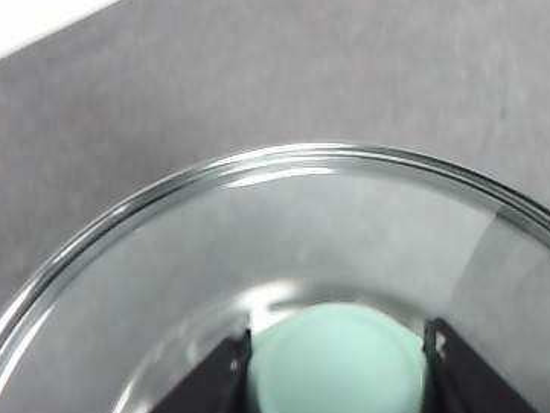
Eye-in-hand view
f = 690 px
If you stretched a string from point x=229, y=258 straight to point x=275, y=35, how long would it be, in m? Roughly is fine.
Around 0.39 meters.
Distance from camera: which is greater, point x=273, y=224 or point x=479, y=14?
Point x=479, y=14.
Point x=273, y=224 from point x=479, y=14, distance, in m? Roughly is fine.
Around 0.44 meters.
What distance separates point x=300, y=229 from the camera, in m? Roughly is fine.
Around 0.18 meters.
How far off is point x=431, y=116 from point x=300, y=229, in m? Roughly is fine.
Around 0.34 meters.
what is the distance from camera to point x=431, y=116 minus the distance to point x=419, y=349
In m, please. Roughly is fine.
Around 0.39 meters.
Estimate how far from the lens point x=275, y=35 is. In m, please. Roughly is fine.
Around 0.55 meters.
